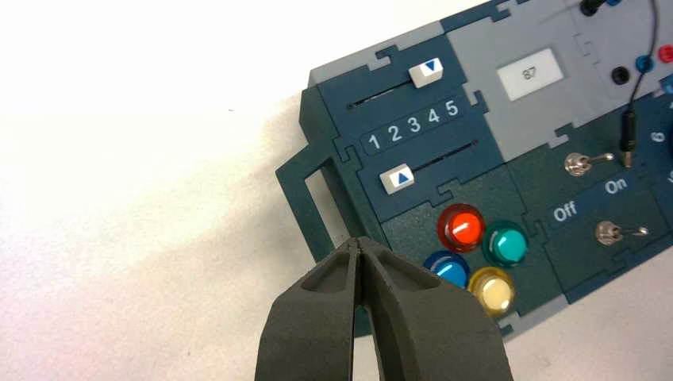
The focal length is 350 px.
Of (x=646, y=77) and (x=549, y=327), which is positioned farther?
(x=549, y=327)

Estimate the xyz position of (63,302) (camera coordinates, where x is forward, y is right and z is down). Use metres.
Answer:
(0.274, -0.218, 0.088)

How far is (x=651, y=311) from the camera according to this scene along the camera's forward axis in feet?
1.131

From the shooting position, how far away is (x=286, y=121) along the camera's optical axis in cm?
30.8

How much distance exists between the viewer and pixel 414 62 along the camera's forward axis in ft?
0.768

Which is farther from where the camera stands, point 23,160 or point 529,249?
point 23,160

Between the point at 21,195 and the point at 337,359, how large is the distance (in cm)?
32.8

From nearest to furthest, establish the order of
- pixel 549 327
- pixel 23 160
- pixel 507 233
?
pixel 507 233 < pixel 23 160 < pixel 549 327

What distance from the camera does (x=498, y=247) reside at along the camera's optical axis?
0.737 ft

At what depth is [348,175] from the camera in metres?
0.222

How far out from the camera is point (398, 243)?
8.81 inches

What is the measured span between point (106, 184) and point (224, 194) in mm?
96

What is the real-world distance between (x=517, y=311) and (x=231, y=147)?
25.6 cm

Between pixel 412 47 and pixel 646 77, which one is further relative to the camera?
pixel 646 77

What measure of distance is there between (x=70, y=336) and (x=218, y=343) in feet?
0.380

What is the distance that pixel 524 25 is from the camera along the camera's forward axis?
0.248 m

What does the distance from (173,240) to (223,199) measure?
0.174ft

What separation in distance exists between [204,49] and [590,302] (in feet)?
1.437

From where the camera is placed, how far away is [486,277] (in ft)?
0.738

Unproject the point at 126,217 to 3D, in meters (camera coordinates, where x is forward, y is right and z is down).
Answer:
(0.284, -0.174, 0.021)

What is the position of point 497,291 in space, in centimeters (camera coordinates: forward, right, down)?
(22.3, 10.6, 6.5)

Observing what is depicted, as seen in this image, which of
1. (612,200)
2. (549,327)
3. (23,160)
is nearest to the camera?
(612,200)

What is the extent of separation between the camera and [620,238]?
0.783 feet
